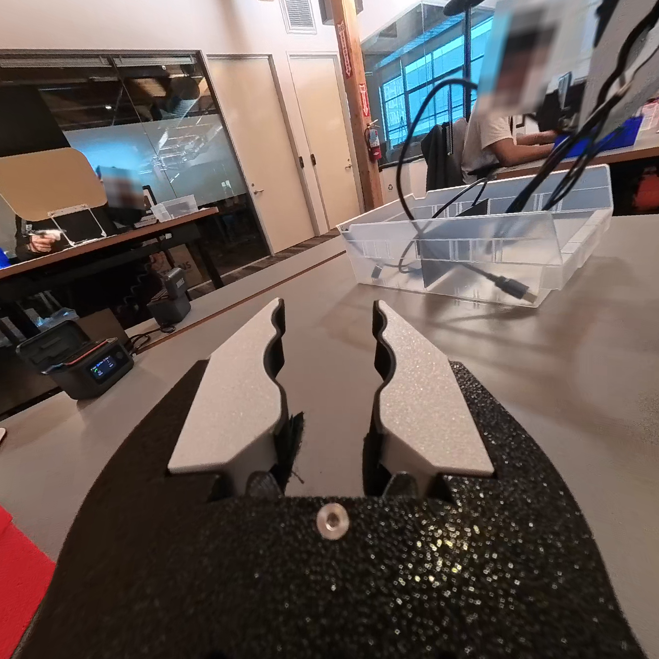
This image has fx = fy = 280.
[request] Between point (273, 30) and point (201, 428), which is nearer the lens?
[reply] Point (201, 428)
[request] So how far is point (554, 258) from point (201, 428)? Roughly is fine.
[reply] 13 inches
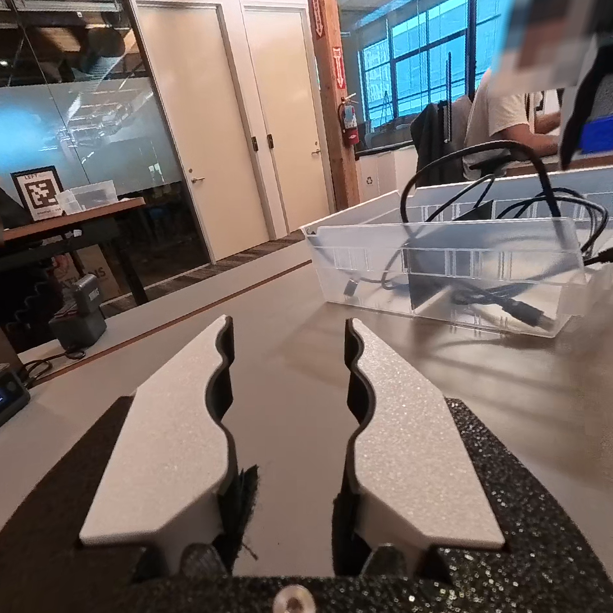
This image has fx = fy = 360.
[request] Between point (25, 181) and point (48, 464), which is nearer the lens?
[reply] Point (48, 464)
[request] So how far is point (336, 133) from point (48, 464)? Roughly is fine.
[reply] 152 inches
